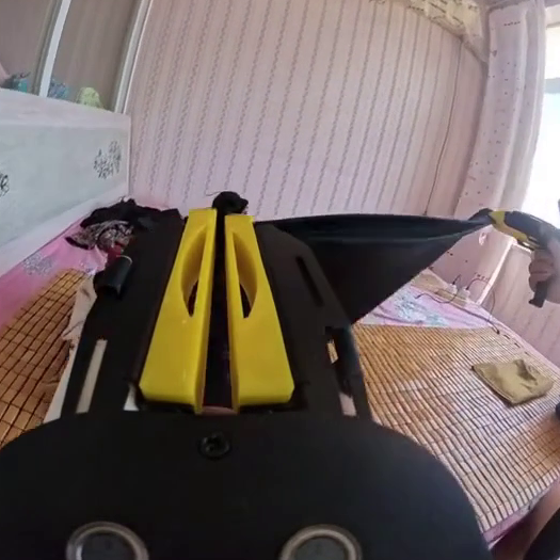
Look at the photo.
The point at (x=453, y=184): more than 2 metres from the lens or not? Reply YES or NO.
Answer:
YES
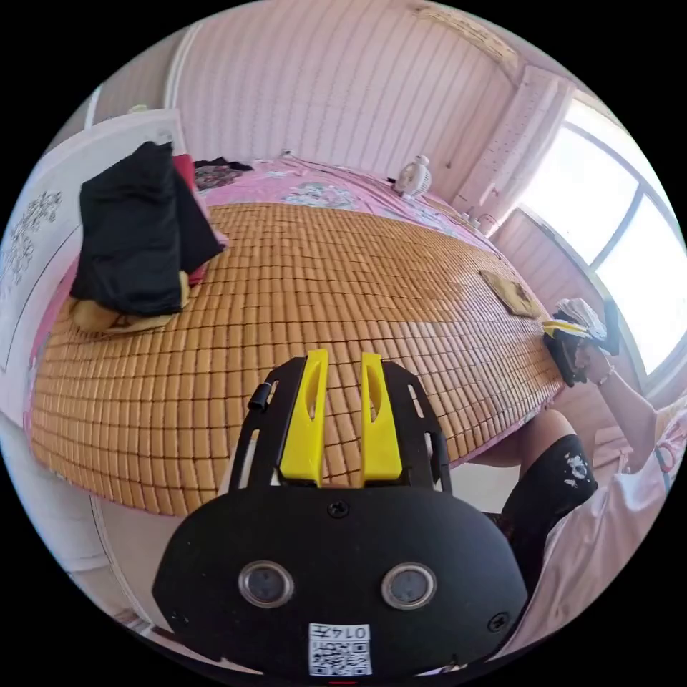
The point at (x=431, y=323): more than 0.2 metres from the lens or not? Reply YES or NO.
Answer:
YES
